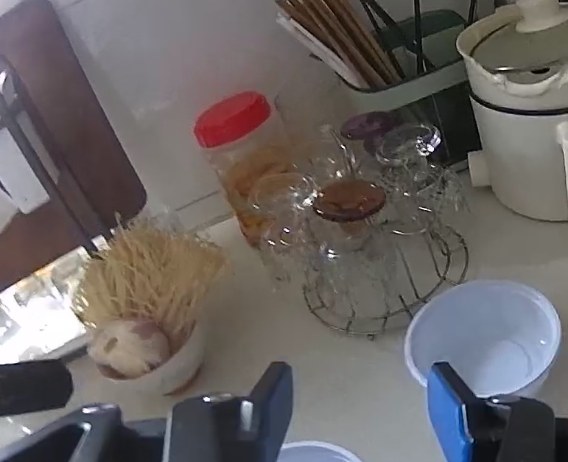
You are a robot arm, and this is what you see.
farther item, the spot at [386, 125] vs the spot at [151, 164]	The spot at [151, 164]
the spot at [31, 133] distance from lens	514 mm
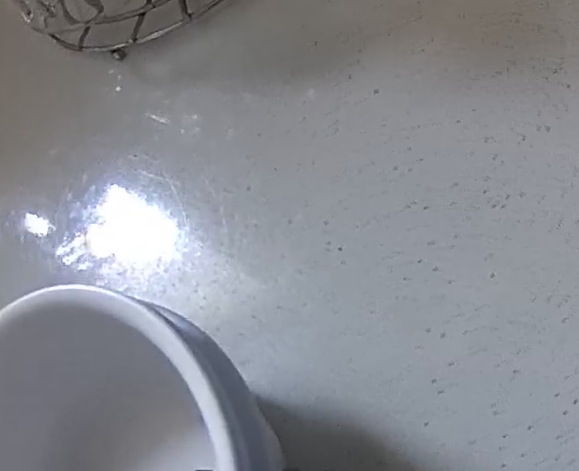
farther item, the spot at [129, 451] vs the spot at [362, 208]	The spot at [362, 208]
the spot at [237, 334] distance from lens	219 mm
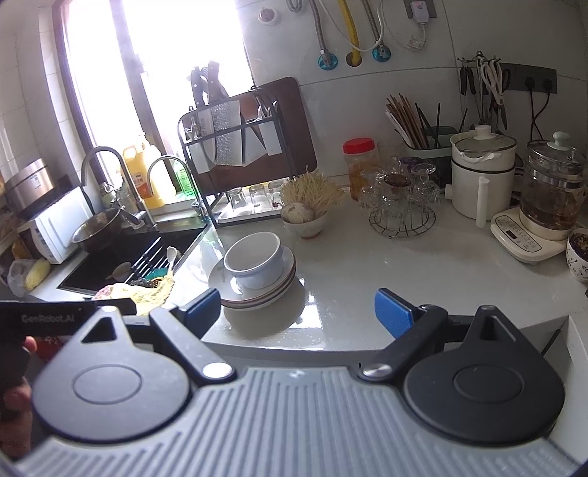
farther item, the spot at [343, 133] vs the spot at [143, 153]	The spot at [143, 153]
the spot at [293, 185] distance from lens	691 mm
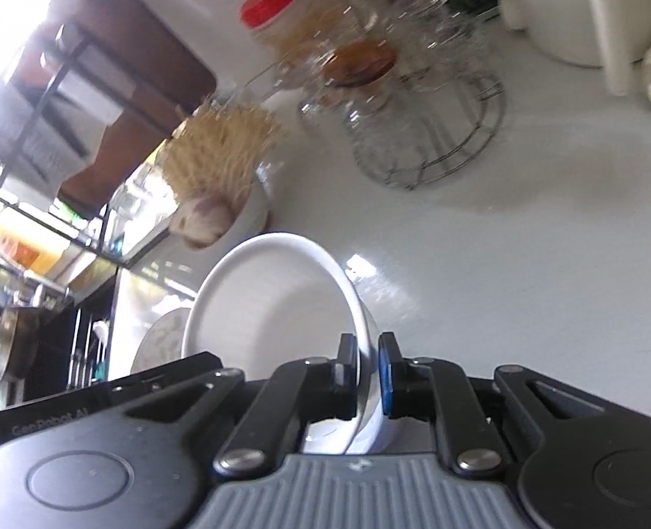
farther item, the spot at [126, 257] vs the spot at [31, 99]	The spot at [126, 257]
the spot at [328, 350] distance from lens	186 mm
